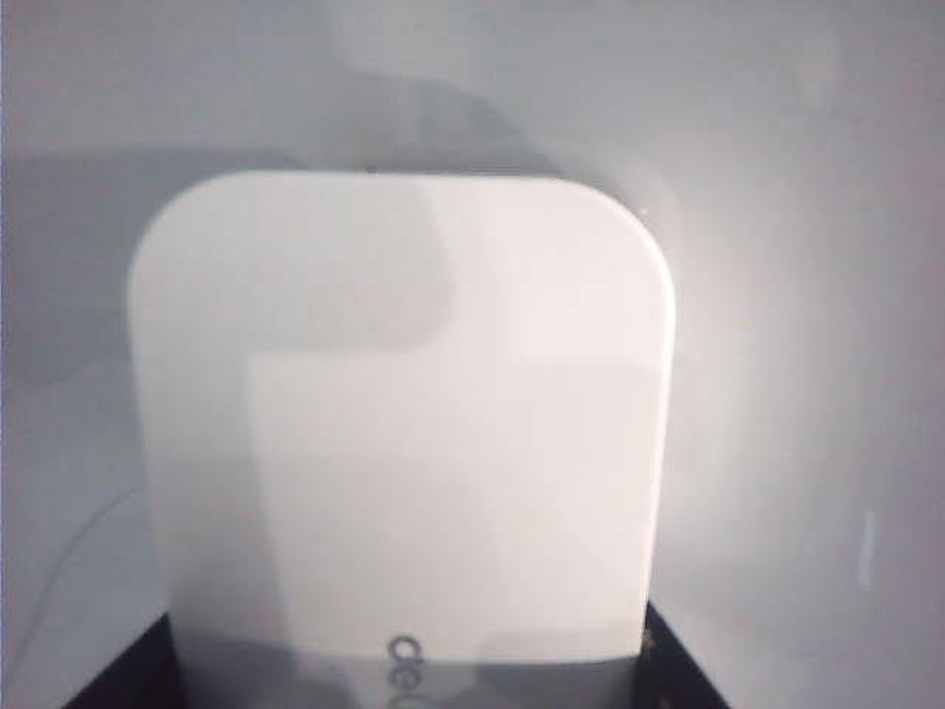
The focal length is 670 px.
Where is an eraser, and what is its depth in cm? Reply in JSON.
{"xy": [400, 429], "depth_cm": 8.0}
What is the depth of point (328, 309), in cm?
7.6
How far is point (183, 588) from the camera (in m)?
0.08
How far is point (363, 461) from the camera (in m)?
0.08
